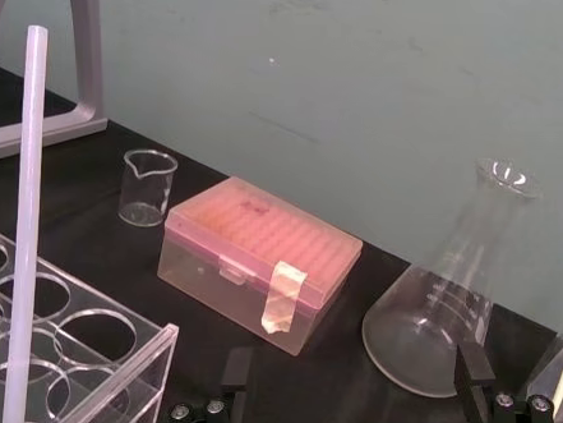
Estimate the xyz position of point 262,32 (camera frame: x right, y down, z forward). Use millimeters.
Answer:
(-27, -258, 717)

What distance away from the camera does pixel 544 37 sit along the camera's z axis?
0.57m

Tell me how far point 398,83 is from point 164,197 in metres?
0.40

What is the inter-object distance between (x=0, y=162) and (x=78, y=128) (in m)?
0.08

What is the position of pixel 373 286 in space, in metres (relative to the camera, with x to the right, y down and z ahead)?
(0.076, 0.062, 0.412)

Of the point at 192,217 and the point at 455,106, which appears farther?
the point at 455,106

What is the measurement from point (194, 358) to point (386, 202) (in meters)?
0.48

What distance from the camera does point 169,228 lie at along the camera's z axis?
1.085 ft

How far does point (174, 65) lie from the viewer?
798 millimetres

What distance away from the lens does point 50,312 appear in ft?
1.03

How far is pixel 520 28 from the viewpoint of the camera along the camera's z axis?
577 millimetres

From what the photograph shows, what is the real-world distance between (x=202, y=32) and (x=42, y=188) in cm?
43.5

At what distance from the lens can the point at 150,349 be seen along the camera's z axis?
200mm

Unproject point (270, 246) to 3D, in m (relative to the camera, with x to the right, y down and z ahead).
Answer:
(-0.007, 0.022, 0.332)

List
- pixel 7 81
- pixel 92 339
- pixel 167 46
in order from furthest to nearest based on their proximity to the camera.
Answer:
pixel 167 46 > pixel 7 81 > pixel 92 339

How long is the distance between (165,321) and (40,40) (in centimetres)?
19.0

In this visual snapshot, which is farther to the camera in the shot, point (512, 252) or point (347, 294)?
point (512, 252)

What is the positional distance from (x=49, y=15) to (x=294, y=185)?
506 millimetres

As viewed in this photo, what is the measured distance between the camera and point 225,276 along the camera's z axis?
12.85 inches

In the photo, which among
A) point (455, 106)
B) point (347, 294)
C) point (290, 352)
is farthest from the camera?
point (455, 106)

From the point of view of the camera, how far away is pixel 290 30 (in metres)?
0.70

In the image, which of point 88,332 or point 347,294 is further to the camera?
point 347,294

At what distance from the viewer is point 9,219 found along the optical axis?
0.36 meters
